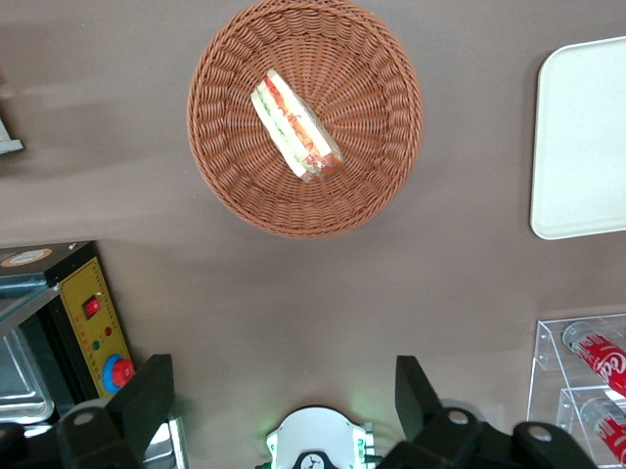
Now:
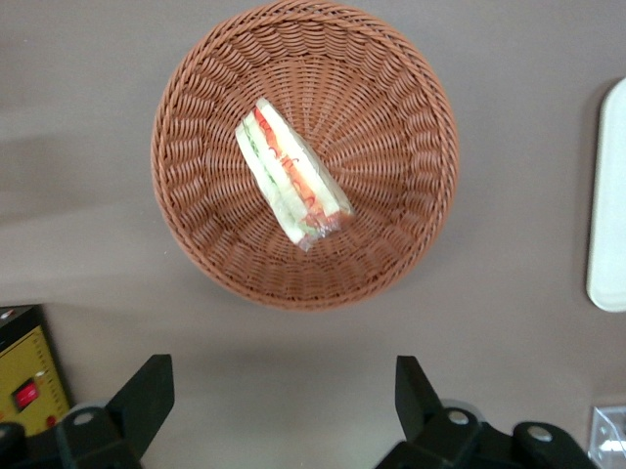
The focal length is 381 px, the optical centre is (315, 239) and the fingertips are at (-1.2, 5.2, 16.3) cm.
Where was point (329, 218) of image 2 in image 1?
[324, 158]
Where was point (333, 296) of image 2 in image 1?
[328, 226]
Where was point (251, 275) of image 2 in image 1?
[264, 210]
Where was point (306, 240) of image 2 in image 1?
[307, 175]
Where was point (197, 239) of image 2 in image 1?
[222, 182]
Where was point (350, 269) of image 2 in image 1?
[342, 205]
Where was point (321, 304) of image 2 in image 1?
[319, 232]
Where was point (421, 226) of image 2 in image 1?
[395, 169]
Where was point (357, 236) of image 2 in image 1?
[347, 180]
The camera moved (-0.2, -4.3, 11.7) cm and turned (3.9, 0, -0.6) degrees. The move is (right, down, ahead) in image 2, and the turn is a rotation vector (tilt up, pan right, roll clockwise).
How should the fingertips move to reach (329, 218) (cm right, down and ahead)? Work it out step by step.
In image 1: (324, 158)
Lens distortion: small
With the camera's turn undone = (324, 158) rotated by (-3.9, 0, 0.6) degrees = (325, 185)
Disparity in y = 185 - 218 = -33 px
Pixels from centre = 185 - 239 = -54 px
Depth = (focal length * move down - pixels from centre * move ahead) / disparity = (381 * (-4.3) - (-54) * 11.7) / (-33) = (-1638.3 - (-631.8)) / (-33) = -1006.5 / (-33) = 30.5 cm
Right of the camera = (x - centre x) * depth / focal length = (329 - 315) * 30.5 / 381 = 1.1 cm
Down from the camera = (y - centre y) * depth / focal length = (218 - 239) * 30.5 / 381 = -1.7 cm
Offset = (right, down, depth) - fingertips = (1.1, -1.7, 30.5) - (-1.2, 5.2, 16.3) = (2.3, -6.9, 14.2) cm
Between the fingers? no
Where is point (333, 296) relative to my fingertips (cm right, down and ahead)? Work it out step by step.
In image 1: (328, 226)
Lens distortion: small
With the camera's turn undone = (328, 226) rotated by (-3.9, 0, 0.6) degrees = (328, 252)
Disparity in y = 252 - 296 = -44 px
Pixels from centre = 252 - 239 = 13 px
Depth = (focal length * move down - pixels from centre * move ahead) / disparity = (381 * (-4.3) - 13 * 11.7) / (-44) = (-1638.3 - 152.1) / (-44) = -1790.4 / (-44) = 40.7 cm
Right of the camera = (x - centre x) * depth / focal length = (333 - 315) * 40.7 / 381 = 1.9 cm
Down from the camera = (y - centre y) * depth / focal length = (296 - 239) * 40.7 / 381 = 6.1 cm
Offset = (right, down, depth) - fingertips = (1.9, 6.1, 40.7) - (-1.2, 5.2, 16.3) = (3.1, 0.9, 24.4) cm
Between the fingers? no
